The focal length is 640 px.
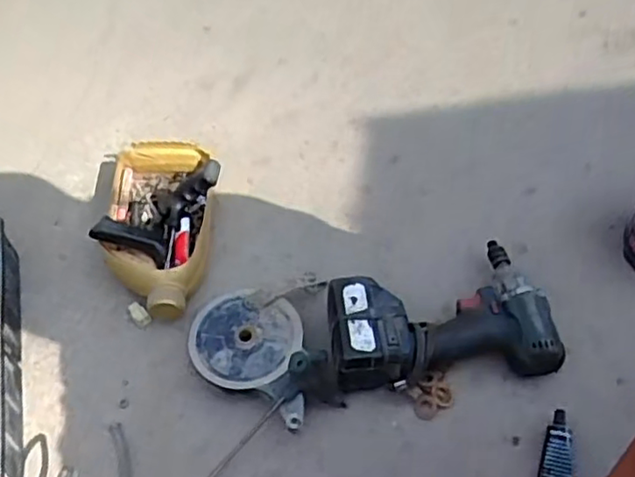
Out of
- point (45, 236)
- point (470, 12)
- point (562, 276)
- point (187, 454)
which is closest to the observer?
point (187, 454)

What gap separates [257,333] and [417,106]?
0.392 meters

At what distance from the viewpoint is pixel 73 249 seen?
80.6cm

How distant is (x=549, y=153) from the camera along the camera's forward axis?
0.822 metres

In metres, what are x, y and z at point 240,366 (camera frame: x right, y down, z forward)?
(-0.081, 0.134, 0.674)

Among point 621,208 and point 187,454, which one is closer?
point 187,454

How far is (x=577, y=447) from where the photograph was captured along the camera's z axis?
2.048 ft

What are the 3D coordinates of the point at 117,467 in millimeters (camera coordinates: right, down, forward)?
(-201, 230, 642)

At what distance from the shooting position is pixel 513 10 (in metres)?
0.888

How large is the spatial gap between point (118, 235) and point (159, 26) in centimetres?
36.4

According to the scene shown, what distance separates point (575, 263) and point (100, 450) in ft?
1.860

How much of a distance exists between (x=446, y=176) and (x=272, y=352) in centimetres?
31.3

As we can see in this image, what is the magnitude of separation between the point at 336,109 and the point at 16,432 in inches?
21.81

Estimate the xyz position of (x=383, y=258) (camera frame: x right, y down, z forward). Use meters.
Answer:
(0.079, 0.024, 0.767)

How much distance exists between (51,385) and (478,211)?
53.5cm

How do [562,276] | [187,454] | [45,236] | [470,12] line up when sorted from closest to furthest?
[187,454], [562,276], [45,236], [470,12]

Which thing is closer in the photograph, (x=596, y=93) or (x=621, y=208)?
(x=621, y=208)

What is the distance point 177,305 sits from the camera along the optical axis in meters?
0.713

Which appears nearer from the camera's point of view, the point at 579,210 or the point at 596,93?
the point at 579,210

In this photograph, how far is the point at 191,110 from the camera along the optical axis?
0.921 meters

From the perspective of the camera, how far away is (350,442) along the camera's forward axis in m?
0.654

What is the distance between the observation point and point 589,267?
0.750 meters

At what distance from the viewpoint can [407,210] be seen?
0.789 metres
